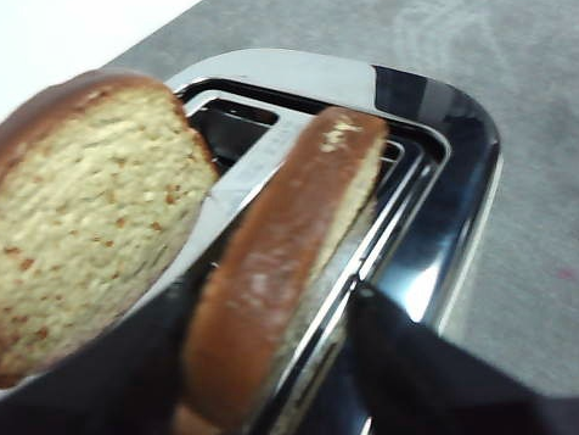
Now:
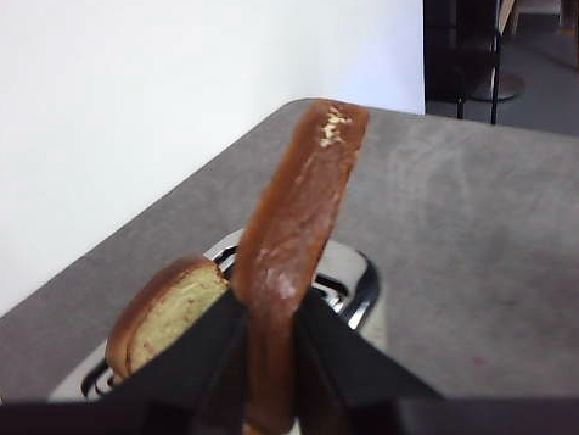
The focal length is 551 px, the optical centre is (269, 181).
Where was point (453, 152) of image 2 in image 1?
[476, 15]
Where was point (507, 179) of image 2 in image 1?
[554, 43]
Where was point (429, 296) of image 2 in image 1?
hidden
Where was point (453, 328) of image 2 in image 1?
[517, 229]
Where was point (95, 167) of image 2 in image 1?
out of view
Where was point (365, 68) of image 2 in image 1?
out of view
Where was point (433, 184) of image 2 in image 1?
[457, 52]
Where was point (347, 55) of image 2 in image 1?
out of view
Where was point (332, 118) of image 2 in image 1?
moved
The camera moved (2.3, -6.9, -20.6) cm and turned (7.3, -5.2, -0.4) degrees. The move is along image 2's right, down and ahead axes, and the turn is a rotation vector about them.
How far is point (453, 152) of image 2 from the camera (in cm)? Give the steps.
Same point in image 1: (476, 15)
Lens distortion: small
Corrected for the turn = (476, 15) rotated by (-7.3, 5.2, 0.4) degrees = (529, 86)
Parallax in x = 529 − 453 = 76 px
Pixels from centre = 529 − 269 = 260 px
Depth = (focal length × move right − pixels from centre × move ahead) ÷ parallax = (551 × 2.3 − 260 × (-20.6)) ÷ 76 = (1267.3 − (-5356)) ÷ 76 = 6623.3 ÷ 76 = 87.1 cm
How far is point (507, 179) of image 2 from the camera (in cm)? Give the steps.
Same point in image 1: (554, 43)
Lens distortion: small
Corrected for the turn = (554, 43) rotated by (-7.3, 5.2, 0.4) degrees = (614, 113)
Parallax in x = 614 − 507 = 107 px
Pixels from centre = 614 − 269 = 345 px
Depth = (focal length × move right − pixels from centre × move ahead) ÷ parallax = (551 × 2.3 − 345 × (-20.6)) ÷ 107 = (1267.3 − (-7107)) ÷ 107 = 8374.3 ÷ 107 = 78.3 cm
